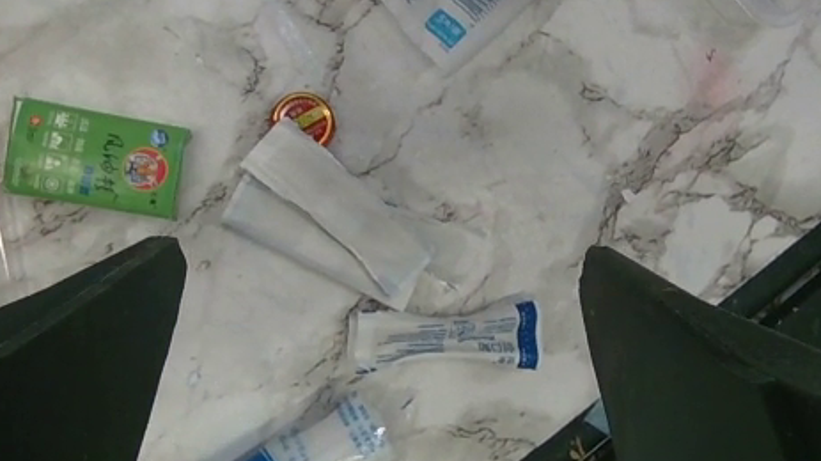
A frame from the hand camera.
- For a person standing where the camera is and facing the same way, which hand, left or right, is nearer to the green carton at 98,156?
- Left.
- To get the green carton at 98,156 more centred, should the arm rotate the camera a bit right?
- No.
